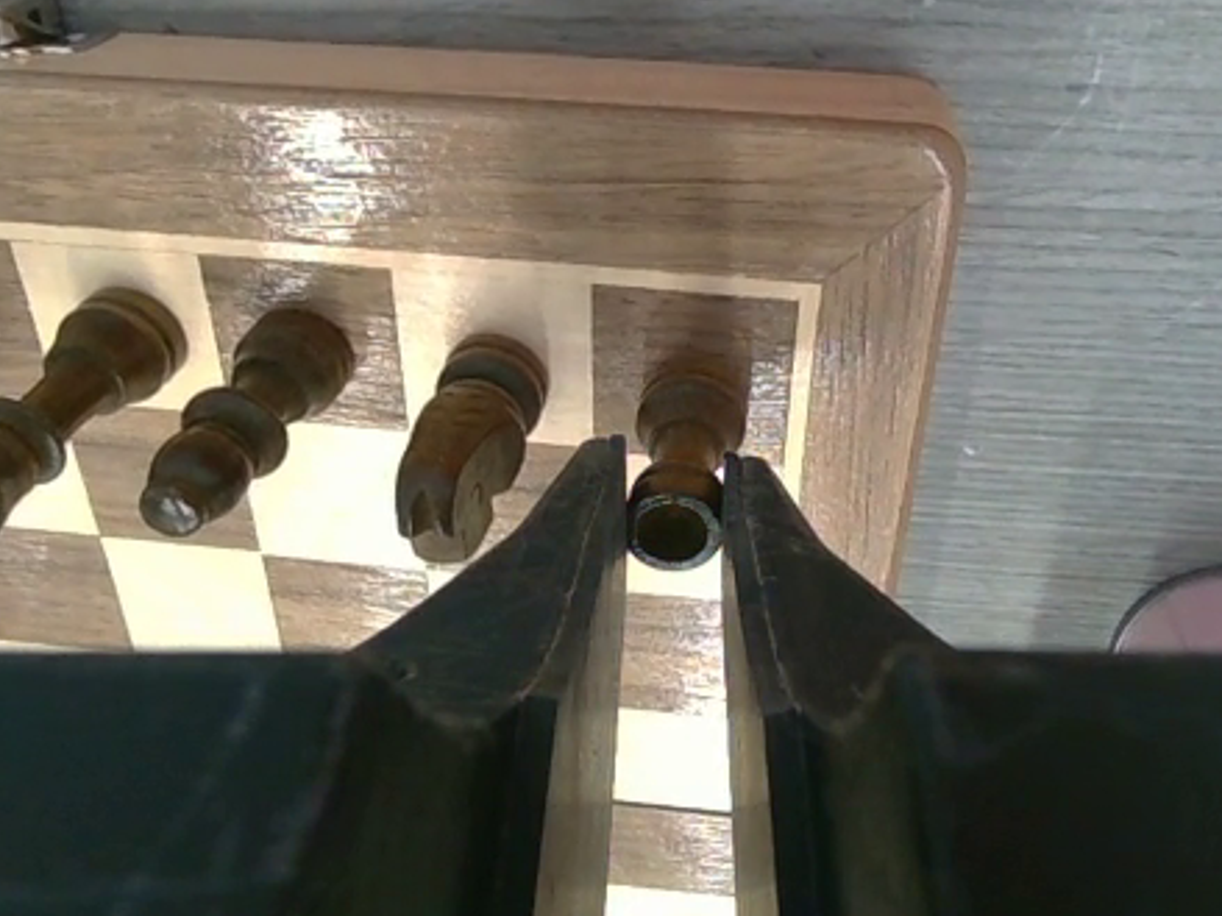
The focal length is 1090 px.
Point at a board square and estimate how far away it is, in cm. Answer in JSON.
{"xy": [43, 588], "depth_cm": 20.5}
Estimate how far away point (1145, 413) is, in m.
0.193
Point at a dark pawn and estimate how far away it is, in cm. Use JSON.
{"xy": [290, 360], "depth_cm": 16.0}
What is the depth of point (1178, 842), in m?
0.031
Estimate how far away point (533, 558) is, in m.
0.100
